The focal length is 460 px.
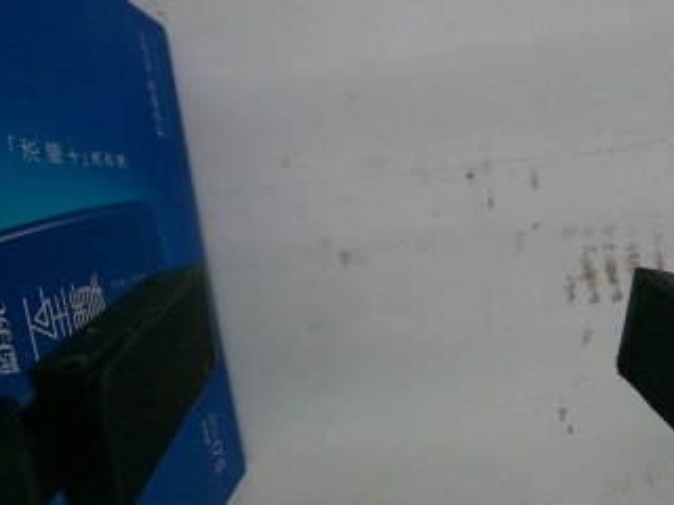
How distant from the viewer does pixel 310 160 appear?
9.38 inches

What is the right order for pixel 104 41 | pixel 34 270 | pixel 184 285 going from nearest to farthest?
pixel 184 285, pixel 34 270, pixel 104 41

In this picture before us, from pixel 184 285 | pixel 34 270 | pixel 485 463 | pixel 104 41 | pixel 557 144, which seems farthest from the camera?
pixel 485 463

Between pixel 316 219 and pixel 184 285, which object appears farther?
pixel 316 219

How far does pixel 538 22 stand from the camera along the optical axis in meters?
0.21

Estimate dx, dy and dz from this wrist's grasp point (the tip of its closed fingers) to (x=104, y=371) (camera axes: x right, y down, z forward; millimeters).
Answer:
(-48, 8, -51)

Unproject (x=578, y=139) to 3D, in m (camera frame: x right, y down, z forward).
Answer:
(0.119, -0.056, 0.217)

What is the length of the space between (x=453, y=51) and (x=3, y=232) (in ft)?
0.65

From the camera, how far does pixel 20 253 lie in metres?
0.13

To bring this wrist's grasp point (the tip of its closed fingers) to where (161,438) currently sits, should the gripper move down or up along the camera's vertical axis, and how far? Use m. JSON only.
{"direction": "down", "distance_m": 0.023}

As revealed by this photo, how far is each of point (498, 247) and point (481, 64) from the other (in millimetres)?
91

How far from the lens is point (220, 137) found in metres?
0.24

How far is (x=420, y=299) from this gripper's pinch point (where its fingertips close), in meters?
0.13

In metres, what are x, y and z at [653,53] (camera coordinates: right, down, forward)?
(0.151, -0.095, 0.207)

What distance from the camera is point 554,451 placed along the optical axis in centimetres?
24.2

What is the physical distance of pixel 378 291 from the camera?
24.3 cm

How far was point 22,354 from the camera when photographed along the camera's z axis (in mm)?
131

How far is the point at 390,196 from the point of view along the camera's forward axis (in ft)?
0.77

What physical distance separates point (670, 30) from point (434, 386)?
8.31 inches

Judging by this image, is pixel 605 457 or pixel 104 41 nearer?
pixel 104 41

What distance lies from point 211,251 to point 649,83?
0.24m

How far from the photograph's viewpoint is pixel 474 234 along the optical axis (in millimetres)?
231

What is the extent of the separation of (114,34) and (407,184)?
0.471ft

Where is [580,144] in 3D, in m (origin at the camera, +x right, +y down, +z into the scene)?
(0.120, -0.054, 0.217)

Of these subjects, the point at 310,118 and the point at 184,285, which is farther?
the point at 310,118

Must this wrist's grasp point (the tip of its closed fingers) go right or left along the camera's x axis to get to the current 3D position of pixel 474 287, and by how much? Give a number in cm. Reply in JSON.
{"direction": "right", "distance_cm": 5.5}

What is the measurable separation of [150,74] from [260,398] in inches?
6.96
